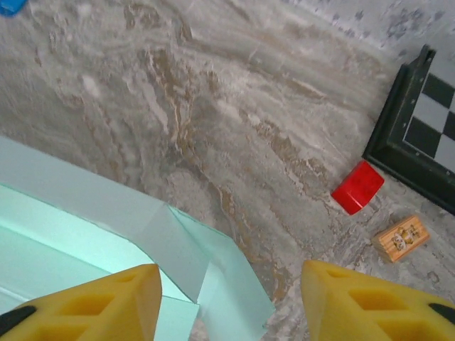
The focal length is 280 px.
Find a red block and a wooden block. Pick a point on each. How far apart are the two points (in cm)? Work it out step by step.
Red block: pixel (362, 184), depth ≈ 30.6 cm
Wooden block: pixel (394, 243), depth ≈ 29.5 cm
Gap in the image plane ≈ 6.9 cm
Depth gap = 30.6 − 29.5 = 1.1 cm
Straight-line distance = √(gap in the image plane² + depth gap²) = √(6.9² + 1.1²) = 7.0 cm
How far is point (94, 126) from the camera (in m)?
0.293
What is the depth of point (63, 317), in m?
0.060
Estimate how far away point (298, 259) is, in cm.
28.5
